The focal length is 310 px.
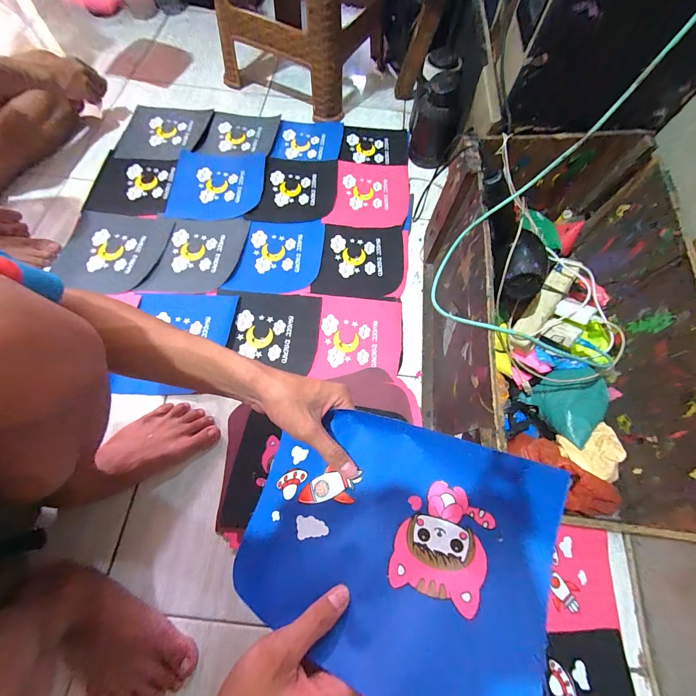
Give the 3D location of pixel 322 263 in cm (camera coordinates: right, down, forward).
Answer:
(-5.6, -18.8, 69.3)

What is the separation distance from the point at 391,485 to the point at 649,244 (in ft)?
1.89

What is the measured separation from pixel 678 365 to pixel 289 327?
2.028 feet

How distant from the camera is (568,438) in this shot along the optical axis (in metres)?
0.52

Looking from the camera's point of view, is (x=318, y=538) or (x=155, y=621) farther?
(x=155, y=621)

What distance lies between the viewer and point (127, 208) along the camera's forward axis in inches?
30.00

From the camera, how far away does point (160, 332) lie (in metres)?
0.34

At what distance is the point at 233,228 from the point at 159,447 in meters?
0.50

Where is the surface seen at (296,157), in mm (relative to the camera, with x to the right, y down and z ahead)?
(-140, -518, 849)

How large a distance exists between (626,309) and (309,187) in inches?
28.14

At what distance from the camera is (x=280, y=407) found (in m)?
0.32

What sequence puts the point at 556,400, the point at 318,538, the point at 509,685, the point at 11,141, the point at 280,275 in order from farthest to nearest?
the point at 11,141, the point at 280,275, the point at 556,400, the point at 318,538, the point at 509,685

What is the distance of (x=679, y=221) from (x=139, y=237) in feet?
3.29

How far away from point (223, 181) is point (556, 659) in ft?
3.72

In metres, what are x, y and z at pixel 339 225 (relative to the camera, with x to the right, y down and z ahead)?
(-0.020, -0.288, 0.737)

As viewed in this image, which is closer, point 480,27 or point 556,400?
point 556,400

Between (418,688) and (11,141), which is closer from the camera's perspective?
(418,688)

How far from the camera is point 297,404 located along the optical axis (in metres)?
0.32

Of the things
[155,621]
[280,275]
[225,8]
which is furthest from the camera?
[225,8]

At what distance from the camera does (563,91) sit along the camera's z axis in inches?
19.58

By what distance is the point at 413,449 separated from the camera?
0.31 m

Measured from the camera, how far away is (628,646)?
0.46m

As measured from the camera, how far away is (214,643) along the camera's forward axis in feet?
1.42
